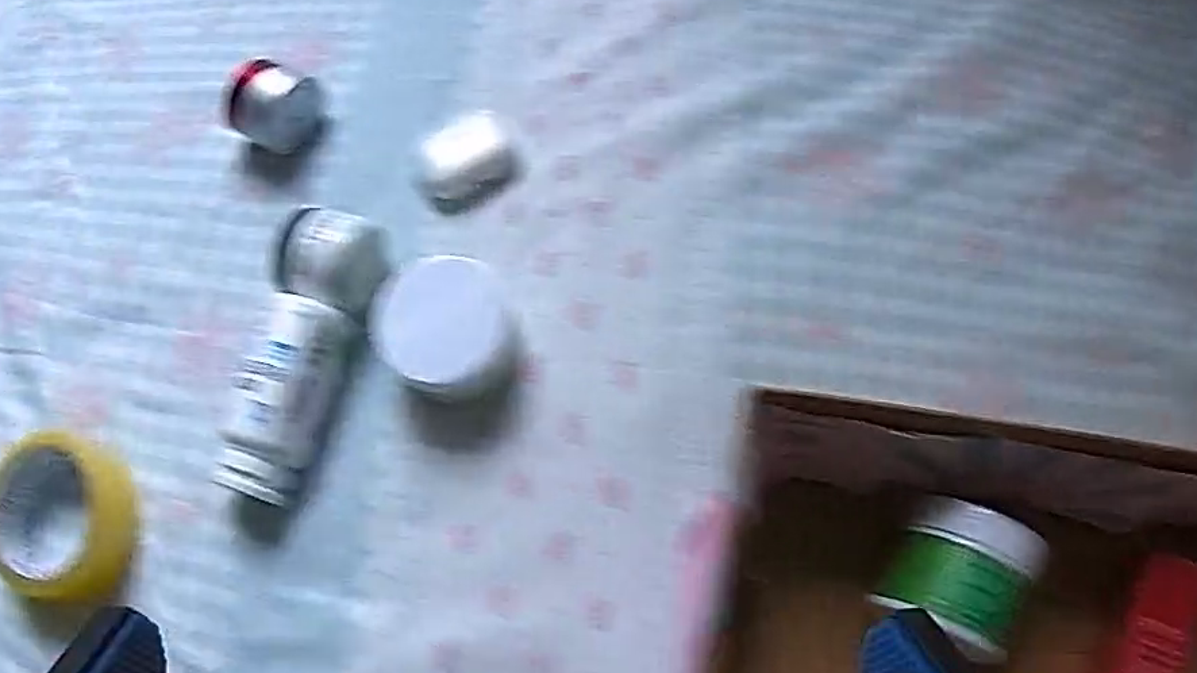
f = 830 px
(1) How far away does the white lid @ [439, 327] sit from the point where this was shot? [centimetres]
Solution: The depth is 40.8 cm.
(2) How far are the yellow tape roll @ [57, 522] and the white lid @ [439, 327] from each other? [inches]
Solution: Around 10.6 in.
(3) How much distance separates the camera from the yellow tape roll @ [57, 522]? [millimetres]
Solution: Close to 449 mm.
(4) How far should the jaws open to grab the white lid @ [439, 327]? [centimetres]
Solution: Approximately 6.9 cm.
